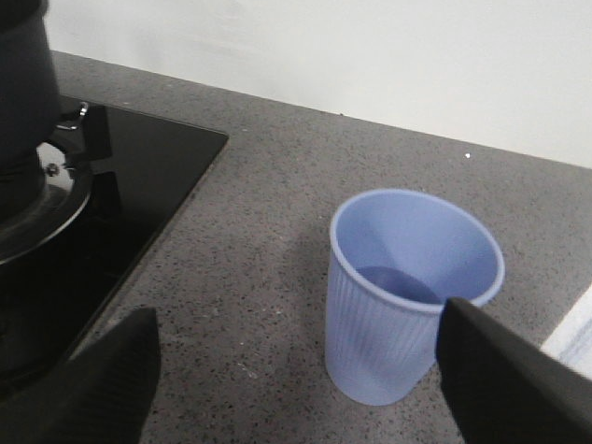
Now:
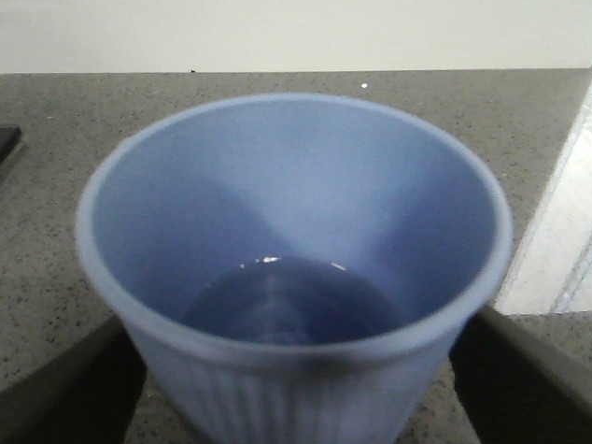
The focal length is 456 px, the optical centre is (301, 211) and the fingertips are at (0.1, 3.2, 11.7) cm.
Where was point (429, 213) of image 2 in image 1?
[472, 268]
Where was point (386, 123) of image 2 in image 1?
[458, 218]
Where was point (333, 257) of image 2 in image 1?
[415, 274]
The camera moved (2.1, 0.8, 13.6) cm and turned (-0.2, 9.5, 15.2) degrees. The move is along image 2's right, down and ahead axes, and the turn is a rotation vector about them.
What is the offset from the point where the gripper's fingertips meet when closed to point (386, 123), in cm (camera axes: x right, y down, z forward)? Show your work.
Same point in image 1: (458, 218)
Lens distortion: small
With the camera's turn undone = (458, 218) rotated by (0.2, -9.5, -15.2) degrees = (374, 186)
Disparity in y = 186 − 123 = 63 px
Pixels from centre = 186 − 211 = -25 px
Depth = (focal length × move down − pixels from centre × move ahead) ÷ disparity = (456 × 0.8 − (-25) × 13.6) ÷ 63 = (364.8 − (-340)) ÷ 63 = 704.8 ÷ 63 = 11.2 cm
Right of the camera = (x − centre x) × depth ÷ focal length = (386 − 301) × 11.2 ÷ 456 = 2.1 cm
Down from the camera = (y − centre y) × depth ÷ focal length = (123 − 211) × 11.2 ÷ 456 = -2.2 cm
Offset = (right, down, depth) − fingertips = (2.1, -2.2, 11.2) − (0.1, 3.2, 11.7) = (2.0, -5.4, -0.5) cm
If I closed now, would that point be between the fingertips? no
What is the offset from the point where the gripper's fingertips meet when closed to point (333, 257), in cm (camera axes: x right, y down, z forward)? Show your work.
Same point in image 1: (415, 274)
Lens distortion: small, but the shift is too small to rely on once the turn is undone
Estimated depth ≈ 13.8 cm
Right of the camera = (x − centre x) × depth ÷ focal length = (333 − 301) × 13.8 ÷ 456 = 1.0 cm
Down from the camera = (y − centre y) × depth ÷ focal length = (257 − 211) × 13.8 ÷ 456 = 1.4 cm
Offset = (right, down, depth) − fingertips = (1.0, 1.4, 13.8) − (0.1, 3.2, 11.7) = (0.9, -1.8, 2.1) cm
If I closed now, would that point be between the fingertips? no
